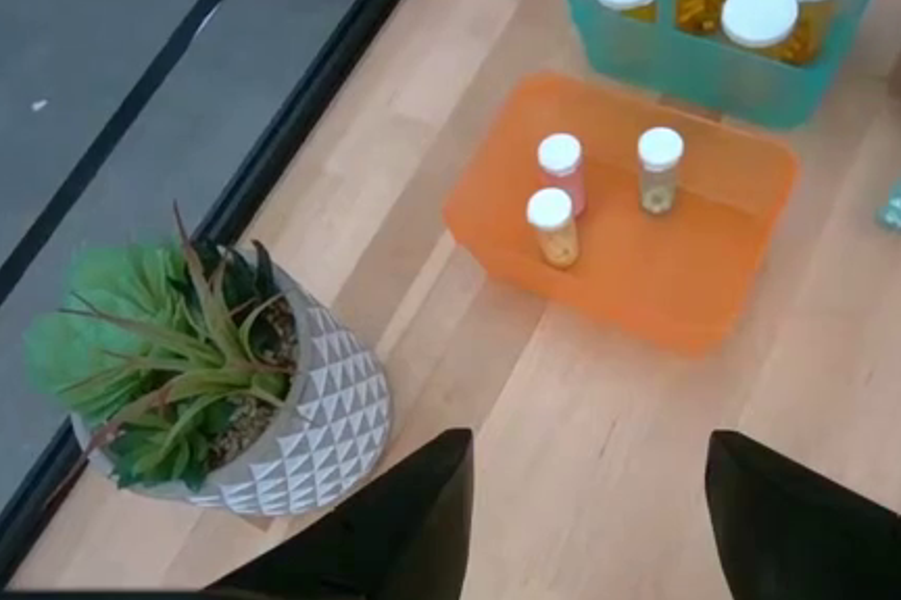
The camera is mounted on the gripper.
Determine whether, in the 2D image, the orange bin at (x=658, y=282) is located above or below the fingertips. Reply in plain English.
The orange bin at (x=658, y=282) appears above the fingertips in the 2D image.

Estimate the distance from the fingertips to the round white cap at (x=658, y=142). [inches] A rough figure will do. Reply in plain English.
Distance from the fingertips to the round white cap at (x=658, y=142): 13 inches.

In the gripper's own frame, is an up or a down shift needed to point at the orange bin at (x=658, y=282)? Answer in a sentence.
To aim directly at the orange bin at (x=658, y=282), the end effector must shift, in its own frame, down.

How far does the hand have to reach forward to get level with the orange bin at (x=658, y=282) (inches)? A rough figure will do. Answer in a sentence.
To be level with the orange bin, the gripper must still advance 13 inches.

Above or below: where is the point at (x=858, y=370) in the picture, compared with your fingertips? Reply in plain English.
The point at (x=858, y=370) appears above the fingertips in the picture.

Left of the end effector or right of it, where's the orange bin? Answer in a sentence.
To line up with the orange bin, the gripper must shift right.

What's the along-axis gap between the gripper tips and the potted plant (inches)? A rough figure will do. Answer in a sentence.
Moving straight along its axis, the tool tip reaches the level of the potted plant after 7 inches.

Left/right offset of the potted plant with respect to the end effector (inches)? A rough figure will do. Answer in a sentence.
Compared with the fingertips, the potted plant sits off to the side by 6 inches to the left.

